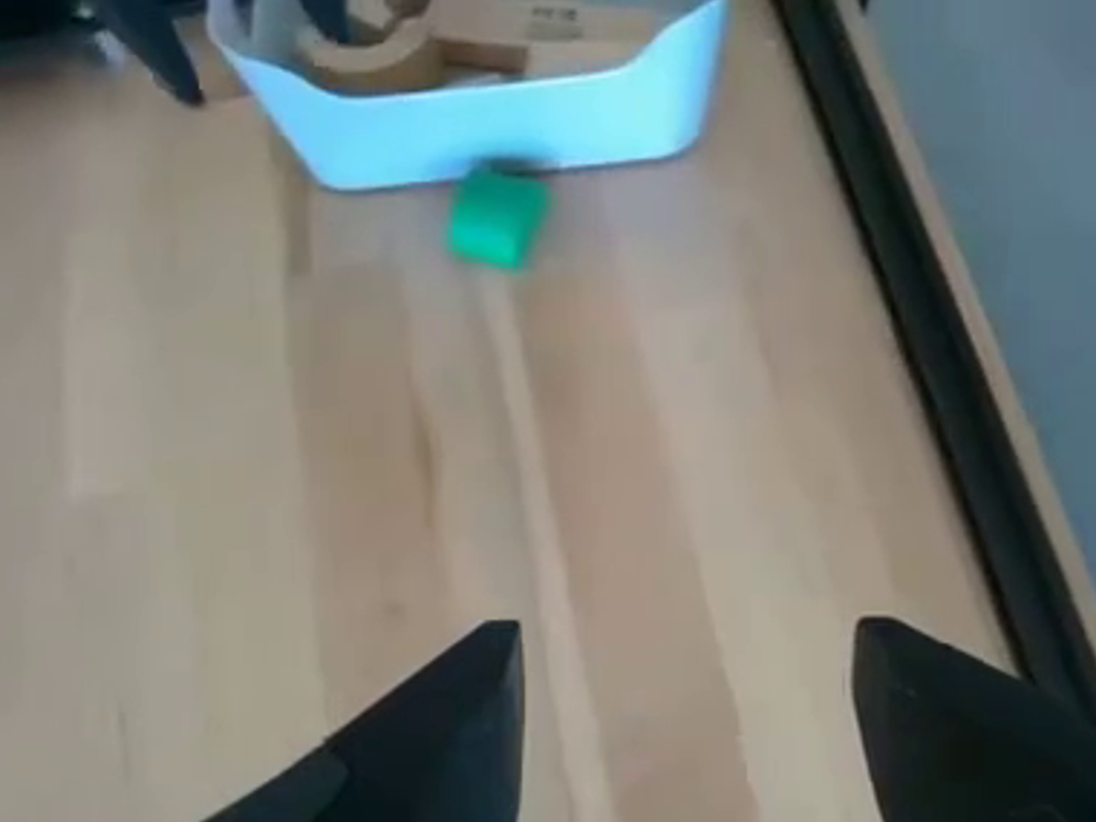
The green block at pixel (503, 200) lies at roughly 39 cm from the camera.
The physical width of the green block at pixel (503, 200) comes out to 4 cm.
